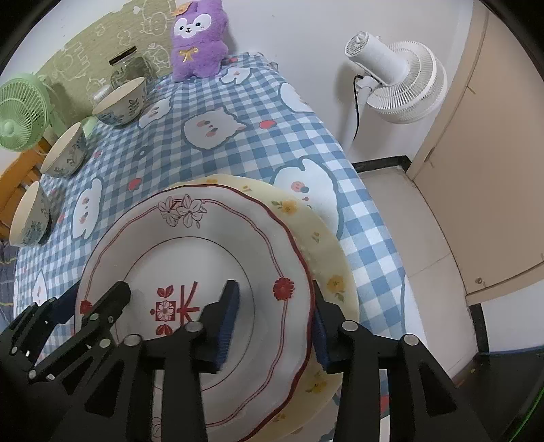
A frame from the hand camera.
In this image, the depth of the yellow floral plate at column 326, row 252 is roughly 130 millimeters.
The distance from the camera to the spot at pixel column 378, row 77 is 374 millimeters.
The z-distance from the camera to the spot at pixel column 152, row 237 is 148 millimeters.
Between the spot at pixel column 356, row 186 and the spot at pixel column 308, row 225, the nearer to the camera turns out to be the spot at pixel column 308, row 225.
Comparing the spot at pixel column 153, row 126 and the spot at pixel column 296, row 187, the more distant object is the spot at pixel column 153, row 126.
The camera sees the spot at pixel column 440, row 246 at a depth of 881 millimeters.
